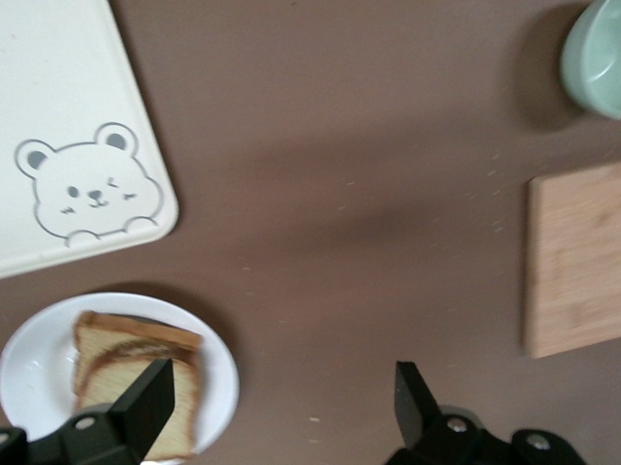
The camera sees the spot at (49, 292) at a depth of 37.0 cm.
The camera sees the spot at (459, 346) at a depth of 47.2 cm.
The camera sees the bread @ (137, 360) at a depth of 34.8 cm.
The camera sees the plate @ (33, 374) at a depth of 36.7 cm.
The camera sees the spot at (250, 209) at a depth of 37.6 cm.
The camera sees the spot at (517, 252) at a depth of 44.1 cm.
